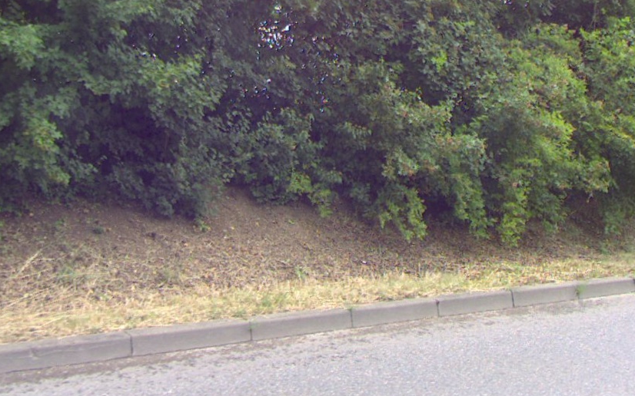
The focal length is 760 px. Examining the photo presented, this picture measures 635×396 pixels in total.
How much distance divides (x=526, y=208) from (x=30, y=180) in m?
6.36

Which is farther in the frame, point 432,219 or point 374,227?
point 432,219

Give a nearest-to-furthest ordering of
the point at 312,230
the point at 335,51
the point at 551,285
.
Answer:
the point at 551,285 → the point at 312,230 → the point at 335,51

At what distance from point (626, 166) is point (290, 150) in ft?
17.9

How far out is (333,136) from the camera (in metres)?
9.58

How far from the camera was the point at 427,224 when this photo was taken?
10107 mm

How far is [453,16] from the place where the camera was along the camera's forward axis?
1019cm

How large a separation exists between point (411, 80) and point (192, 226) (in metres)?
3.80

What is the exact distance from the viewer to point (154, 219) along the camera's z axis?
792 centimetres

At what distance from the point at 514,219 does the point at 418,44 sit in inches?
117

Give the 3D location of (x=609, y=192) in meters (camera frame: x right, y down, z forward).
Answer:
(4.09, -0.10, 11.50)

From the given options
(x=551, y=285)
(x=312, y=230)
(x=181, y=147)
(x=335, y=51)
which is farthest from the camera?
(x=335, y=51)

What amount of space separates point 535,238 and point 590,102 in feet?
6.39

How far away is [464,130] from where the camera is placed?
28.2ft

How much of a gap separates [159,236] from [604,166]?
6670mm

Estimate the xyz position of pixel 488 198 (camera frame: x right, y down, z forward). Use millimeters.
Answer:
(2217, -5, 10449)

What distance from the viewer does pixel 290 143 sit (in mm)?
9154

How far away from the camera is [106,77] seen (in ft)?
20.8

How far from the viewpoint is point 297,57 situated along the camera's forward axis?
9.35 metres

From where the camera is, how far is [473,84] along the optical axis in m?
10.0

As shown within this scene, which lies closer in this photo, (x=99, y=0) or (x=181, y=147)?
(x=99, y=0)

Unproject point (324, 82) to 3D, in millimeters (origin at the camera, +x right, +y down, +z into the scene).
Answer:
(74, -1409, 9629)

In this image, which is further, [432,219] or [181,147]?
[432,219]
